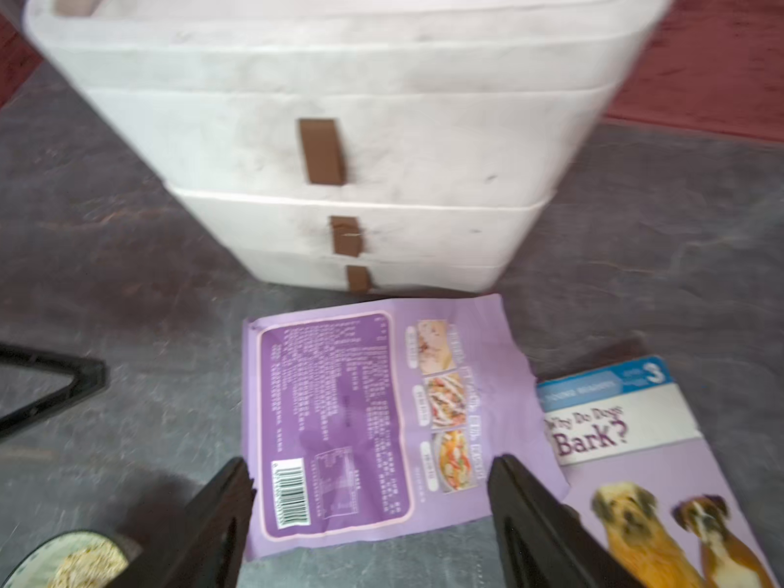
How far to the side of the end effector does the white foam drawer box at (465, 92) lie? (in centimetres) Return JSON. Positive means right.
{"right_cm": 4.1}

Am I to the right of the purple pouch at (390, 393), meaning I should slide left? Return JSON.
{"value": false}

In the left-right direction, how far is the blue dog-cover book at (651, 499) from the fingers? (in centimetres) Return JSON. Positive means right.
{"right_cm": 22.1}

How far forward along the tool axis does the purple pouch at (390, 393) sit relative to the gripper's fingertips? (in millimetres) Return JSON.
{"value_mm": 136}

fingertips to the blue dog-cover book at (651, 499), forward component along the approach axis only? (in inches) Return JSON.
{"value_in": 4.0}

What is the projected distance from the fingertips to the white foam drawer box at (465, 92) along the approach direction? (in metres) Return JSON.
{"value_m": 0.097}

